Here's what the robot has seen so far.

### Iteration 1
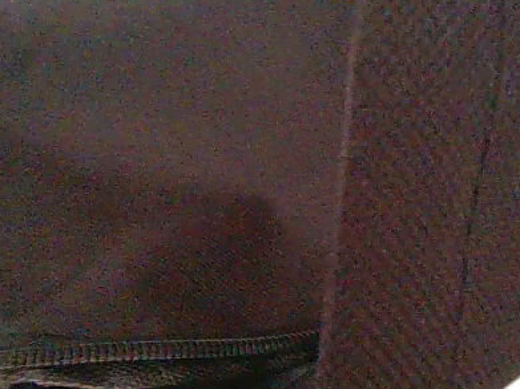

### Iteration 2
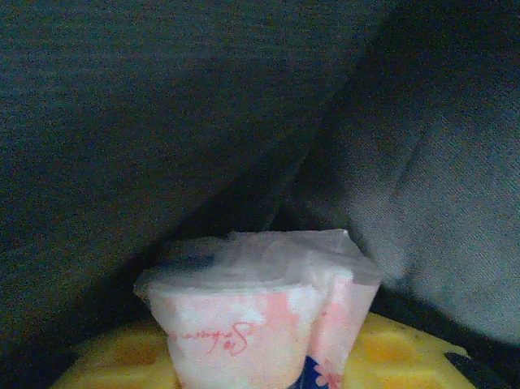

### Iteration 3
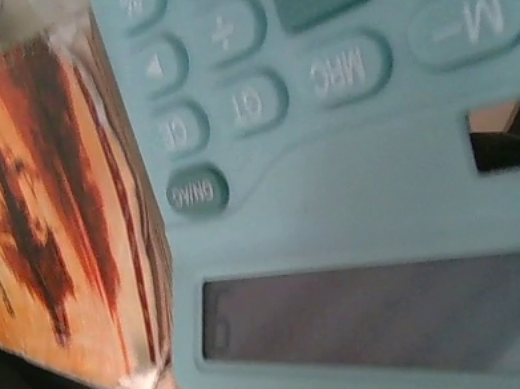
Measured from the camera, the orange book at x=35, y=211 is seventeen centimetres away.
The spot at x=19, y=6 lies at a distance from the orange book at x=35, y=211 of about six centimetres.
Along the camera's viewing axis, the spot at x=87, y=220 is fifteen centimetres out.
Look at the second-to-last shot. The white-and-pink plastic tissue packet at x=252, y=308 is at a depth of six centimetres.
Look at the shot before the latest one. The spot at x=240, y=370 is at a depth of six centimetres.
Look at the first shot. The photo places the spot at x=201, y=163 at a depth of twenty-one centimetres.
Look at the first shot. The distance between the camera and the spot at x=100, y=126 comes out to twenty-three centimetres.
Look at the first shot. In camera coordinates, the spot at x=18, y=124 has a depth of twenty-three centimetres.
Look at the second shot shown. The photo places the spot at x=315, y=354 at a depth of seven centimetres.
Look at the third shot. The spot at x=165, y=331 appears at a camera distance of fourteen centimetres.
